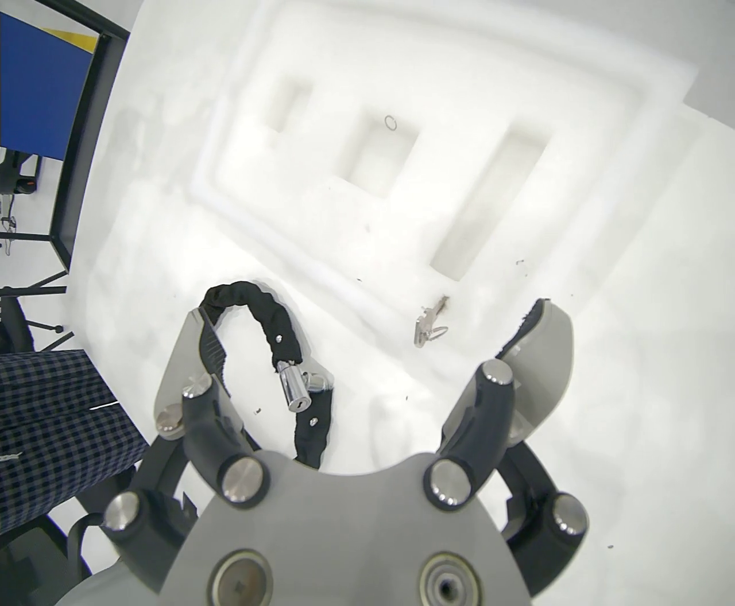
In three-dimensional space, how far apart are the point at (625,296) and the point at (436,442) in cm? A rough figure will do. 17 cm
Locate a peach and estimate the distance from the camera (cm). Not in the image
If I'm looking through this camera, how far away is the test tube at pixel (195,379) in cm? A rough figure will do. Not in frame
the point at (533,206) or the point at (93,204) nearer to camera The point at (533,206)
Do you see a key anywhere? Yes
